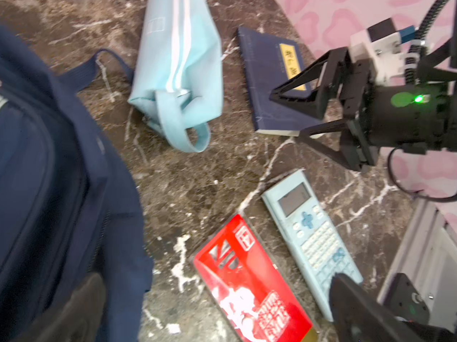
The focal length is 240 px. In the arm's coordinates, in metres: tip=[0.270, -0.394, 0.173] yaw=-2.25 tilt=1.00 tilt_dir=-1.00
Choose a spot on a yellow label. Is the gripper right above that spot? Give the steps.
Yellow label: pixel (289, 54)
Going straight down, the gripper lands at: (146, 282)
Gap right in the picture ≈ 0.225 m
Gap up in the picture ≈ 0.347 m
Picture right, in the arm's axes = (cos(yaw), sin(yaw)) = (cos(-2.25), sin(-2.25)) = (-0.628, -0.778)
Picture up, in the arm's axes = (-sin(yaw), cos(yaw)) = (0.778, -0.628)
Move = gap right × picture right + gap up × picture up = 0.225 × (-0.628, -0.778) + 0.347 × (0.778, -0.628) = (0.129, -0.393) m
New position = tip + move = (0.270, -0.394) + (0.129, -0.393) = (0.399, -0.787) m
Distance to move = √(0.129² + (-0.393)²) = 0.414 m
Lined up (within 0.02 m)? 0.414 ≥ 0.02, so no
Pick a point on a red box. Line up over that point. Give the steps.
Red box: pixel (253, 295)
Going straight down, the gripper lands at: (146, 282)
Gap right in the picture ≈ 0.124 m
Gap up in the picture ≈ -0.014 m
Picture right, in the arm's axes = (cos(yaw), sin(yaw)) = (cos(-2.25), sin(-2.25)) = (-0.628, -0.778)
Picture up, in the arm's axes = (-sin(yaw), cos(yaw)) = (0.778, -0.628)
Move = gap right × picture right + gap up × picture up = 0.124 × (-0.628, -0.778) + (-0.014) × (0.778, -0.628) = (-0.089, -0.088) m
New position = tip + move = (0.270, -0.394) + (-0.089, -0.088) = (0.181, -0.482) m
Distance to move = √((-0.089)² + (-0.088)²) = 0.125 m
Lined up before the move (within 0.02 m)? 0.125 ≥ 0.02, so no
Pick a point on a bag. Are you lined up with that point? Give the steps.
Bag: pixel (195, 97)
Going straight down, the gripper lands at: (146, 282)
Gap right in the picture ≈ 0.033 m
Gap up in the picture ≈ 0.171 m
Picture right, in the arm's axes = (cos(yaw), sin(yaw)) = (cos(-2.25), sin(-2.25)) = (-0.628, -0.778)
Picture up, in the arm's axes = (-sin(yaw), cos(yaw)) = (0.778, -0.628)
Move = gap right × picture right + gap up × picture up = 0.033 × (-0.628, -0.778) + 0.171 × (0.778, -0.628) = (0.112, -0.133) m
New position = tip + move = (0.270, -0.394) + (0.112, -0.133) = (0.382, -0.527) m
Distance to move = √(0.112² + (-0.133)²) = 0.174 m
Lined up (within 0.02 m)? 0.174 ≥ 0.02, so no
